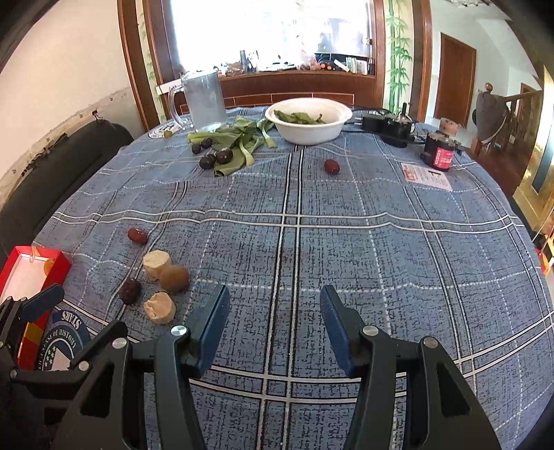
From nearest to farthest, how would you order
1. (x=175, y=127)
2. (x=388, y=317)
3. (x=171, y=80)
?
(x=388, y=317), (x=175, y=127), (x=171, y=80)

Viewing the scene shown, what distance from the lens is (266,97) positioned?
88.0 centimetres

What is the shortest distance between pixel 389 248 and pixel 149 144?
549 mm

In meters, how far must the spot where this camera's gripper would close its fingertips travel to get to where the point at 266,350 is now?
0.043

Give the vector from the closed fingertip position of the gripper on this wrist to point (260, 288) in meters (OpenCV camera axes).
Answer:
(-0.012, 0.006, 0.035)

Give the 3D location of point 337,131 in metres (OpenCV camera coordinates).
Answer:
(0.102, -0.167, 0.308)

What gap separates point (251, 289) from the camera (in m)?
0.165

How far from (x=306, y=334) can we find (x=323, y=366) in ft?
0.086

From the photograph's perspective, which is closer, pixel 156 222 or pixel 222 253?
pixel 222 253

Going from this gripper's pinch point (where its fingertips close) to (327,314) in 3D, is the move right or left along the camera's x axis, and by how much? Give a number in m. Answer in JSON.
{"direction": "right", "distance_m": 0.025}

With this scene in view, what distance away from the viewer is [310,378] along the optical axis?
114 millimetres

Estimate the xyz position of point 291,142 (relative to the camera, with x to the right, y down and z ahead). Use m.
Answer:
(0.028, -0.154, 0.333)

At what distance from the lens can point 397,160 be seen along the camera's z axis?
290 mm

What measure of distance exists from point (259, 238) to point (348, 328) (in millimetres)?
135

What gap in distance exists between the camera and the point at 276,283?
16.7 cm

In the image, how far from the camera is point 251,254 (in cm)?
18.8

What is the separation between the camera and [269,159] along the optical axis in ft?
1.006

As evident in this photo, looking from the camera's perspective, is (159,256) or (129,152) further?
(129,152)

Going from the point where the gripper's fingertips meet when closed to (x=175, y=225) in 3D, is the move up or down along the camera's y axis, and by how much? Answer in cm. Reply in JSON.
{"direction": "up", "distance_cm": 4.6}

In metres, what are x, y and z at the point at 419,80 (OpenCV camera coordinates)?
(0.725, -0.766, 0.667)

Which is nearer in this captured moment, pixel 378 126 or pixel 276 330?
pixel 276 330

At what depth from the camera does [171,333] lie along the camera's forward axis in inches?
2.81

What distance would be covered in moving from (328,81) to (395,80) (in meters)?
0.406

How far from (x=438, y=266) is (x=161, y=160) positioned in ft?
1.519

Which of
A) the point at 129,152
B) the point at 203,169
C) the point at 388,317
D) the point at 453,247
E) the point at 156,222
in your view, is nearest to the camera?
the point at 388,317

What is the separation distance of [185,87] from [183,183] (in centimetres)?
23.3

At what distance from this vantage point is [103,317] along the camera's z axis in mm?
144
